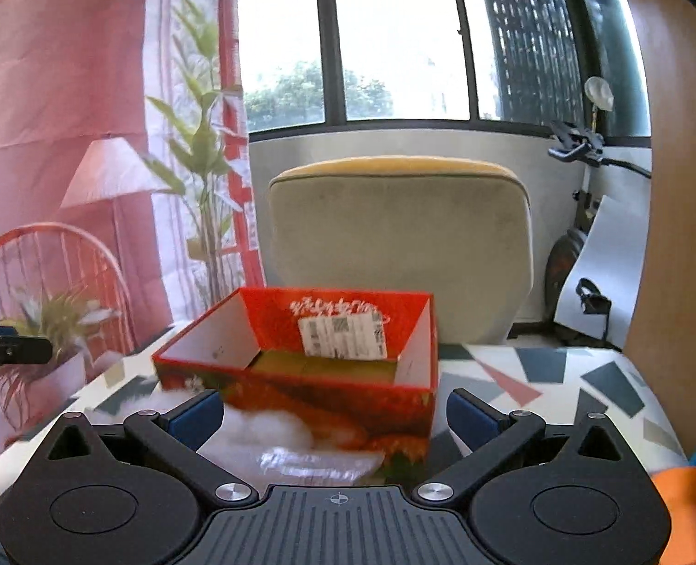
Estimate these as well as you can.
Relative to the camera, the surface at column 566, row 183 sits at a depth of 147.9 centimetres.
Of the surface at column 542, row 198 and the surface at column 114, row 321, the one nearer the lens is the surface at column 114, row 321.
The surface at column 566, row 183 lies at a distance from the surface at column 62, row 244 of about 198.8 centimetres.
Of the surface at column 548, row 175 and the surface at column 62, row 244, the one with the larger depth is the surface at column 548, row 175.
The distance separating the surface at column 542, row 198 and the surface at column 114, row 321 is roughly 183.1 centimetres.
From the viewpoint of this photo, the surface at column 332, row 190 is 47.8 centimetres away.
The estimated depth of the surface at column 100, row 220 from the camera is 51.4 centimetres.
